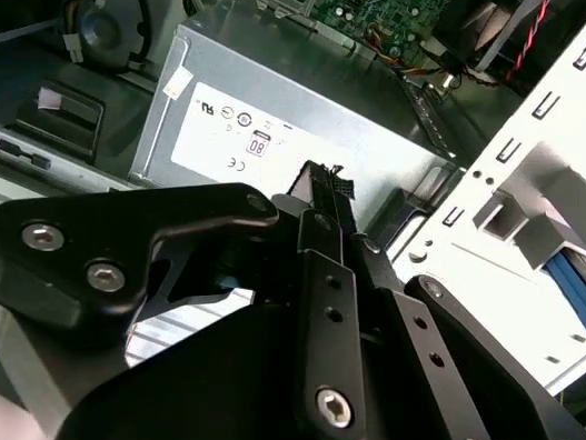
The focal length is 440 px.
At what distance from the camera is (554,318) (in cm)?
46.3

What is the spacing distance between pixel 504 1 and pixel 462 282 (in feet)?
0.988

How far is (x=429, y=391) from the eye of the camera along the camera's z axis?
0.073 metres

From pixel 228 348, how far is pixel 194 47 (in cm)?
14.8

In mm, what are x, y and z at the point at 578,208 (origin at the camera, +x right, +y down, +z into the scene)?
(220, -9, 335)

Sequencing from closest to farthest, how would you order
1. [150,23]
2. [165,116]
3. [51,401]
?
[51,401] → [165,116] → [150,23]

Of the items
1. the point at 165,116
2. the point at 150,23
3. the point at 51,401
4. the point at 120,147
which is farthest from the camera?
the point at 150,23

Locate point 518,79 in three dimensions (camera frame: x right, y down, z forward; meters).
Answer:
(0.093, -0.058, 0.179)

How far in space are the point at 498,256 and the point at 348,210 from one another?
335 millimetres

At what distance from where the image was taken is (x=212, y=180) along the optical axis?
8.56 inches

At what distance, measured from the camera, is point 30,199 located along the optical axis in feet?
0.259

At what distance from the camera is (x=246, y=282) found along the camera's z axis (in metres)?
0.111

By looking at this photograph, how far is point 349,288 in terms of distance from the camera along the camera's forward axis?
3.71 inches

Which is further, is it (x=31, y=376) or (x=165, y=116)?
(x=165, y=116)

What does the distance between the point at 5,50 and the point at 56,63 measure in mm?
32

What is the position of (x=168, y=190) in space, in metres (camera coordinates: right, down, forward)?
(-0.029, -0.007, 0.101)

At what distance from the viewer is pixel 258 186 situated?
0.714 ft

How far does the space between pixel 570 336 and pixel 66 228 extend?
54.1 centimetres

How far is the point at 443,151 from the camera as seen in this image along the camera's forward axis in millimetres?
212

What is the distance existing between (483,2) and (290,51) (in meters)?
0.102

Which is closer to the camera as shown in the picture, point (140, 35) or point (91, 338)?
point (91, 338)

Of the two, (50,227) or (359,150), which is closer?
(50,227)

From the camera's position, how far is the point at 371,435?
7.0 centimetres
